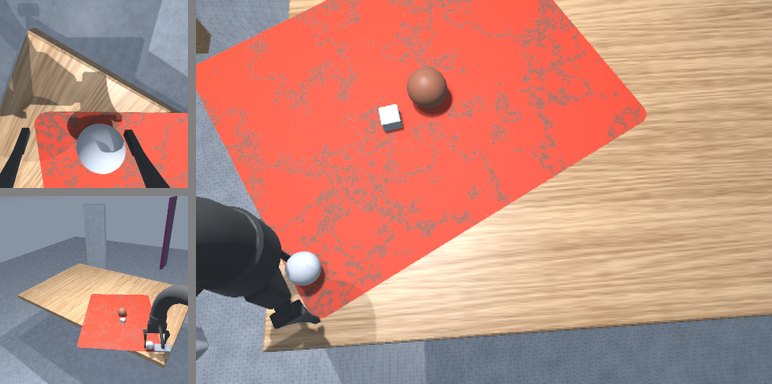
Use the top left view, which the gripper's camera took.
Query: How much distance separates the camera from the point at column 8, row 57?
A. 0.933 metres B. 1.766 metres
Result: A
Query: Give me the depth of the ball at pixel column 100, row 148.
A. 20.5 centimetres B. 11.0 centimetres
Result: B
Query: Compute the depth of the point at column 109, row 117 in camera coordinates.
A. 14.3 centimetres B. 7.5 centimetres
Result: A
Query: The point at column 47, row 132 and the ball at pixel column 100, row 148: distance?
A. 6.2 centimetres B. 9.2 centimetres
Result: A
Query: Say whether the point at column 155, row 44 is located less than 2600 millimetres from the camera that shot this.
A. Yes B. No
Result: A
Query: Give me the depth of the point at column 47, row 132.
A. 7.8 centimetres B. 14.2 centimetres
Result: B
